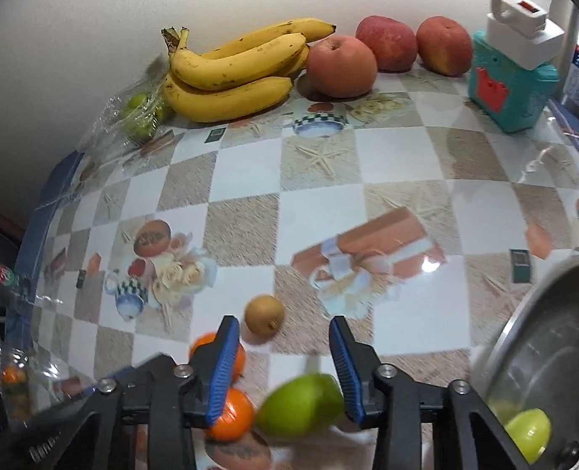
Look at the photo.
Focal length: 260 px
- Is the spot at pixel [347, 213] nearer the camera than the spot at pixel [86, 244] is? Yes or no?
- yes
- What's the camera's distance to the spot at pixel [345, 178]?
- about 19.8 centimetres
- Find the depth of the spot at pixel [284, 241].
- about 19.0 centimetres
- Which is nearer to us in this shot, the spot at pixel [233, 420] or the spot at pixel [322, 265]?
- the spot at pixel [233, 420]
